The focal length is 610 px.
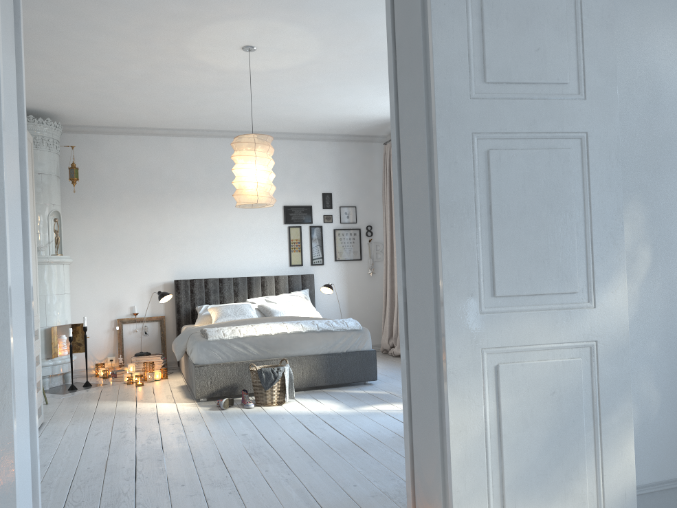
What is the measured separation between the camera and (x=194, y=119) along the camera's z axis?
22.4ft

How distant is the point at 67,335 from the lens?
644 cm

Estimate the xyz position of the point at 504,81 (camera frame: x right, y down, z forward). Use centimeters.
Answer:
(56, -58, 206)

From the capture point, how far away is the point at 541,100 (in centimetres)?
208

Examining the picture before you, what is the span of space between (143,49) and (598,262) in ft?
12.8

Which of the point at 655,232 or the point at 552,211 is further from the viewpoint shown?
the point at 655,232

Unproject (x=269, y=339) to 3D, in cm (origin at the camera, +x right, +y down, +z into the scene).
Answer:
(-60, 75, 531)

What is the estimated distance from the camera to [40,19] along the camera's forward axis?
4.12 metres

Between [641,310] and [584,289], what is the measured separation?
0.42 metres

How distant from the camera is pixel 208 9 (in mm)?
4082

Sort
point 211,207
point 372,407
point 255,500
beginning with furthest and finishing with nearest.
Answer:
point 211,207, point 372,407, point 255,500

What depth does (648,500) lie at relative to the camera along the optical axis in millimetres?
2297

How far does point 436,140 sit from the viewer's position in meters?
2.02

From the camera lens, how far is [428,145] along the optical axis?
2093 mm

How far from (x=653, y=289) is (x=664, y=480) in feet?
2.45

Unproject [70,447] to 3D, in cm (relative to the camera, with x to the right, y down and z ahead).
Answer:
(-172, 124, 388)

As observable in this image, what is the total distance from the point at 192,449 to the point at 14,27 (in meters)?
2.61

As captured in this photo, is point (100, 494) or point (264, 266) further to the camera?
point (264, 266)

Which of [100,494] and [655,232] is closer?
[655,232]

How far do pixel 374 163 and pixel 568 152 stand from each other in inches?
238

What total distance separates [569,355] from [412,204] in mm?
753

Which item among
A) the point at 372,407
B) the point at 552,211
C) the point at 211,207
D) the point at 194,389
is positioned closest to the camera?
the point at 552,211

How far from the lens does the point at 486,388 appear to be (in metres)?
2.01
